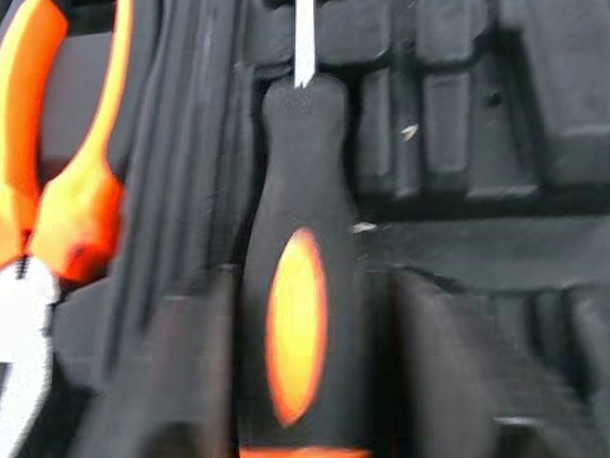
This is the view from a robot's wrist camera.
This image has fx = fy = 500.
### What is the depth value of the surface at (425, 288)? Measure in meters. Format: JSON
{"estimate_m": 0.080}

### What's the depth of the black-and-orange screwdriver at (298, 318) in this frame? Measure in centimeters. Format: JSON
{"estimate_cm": 9.0}

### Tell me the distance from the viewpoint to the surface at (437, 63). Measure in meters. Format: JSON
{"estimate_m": 0.116}

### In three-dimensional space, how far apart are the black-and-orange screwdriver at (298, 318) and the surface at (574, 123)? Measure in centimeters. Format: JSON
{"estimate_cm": 6.8}

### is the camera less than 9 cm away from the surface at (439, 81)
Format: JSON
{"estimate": false}

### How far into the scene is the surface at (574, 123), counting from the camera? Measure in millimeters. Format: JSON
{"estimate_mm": 104}

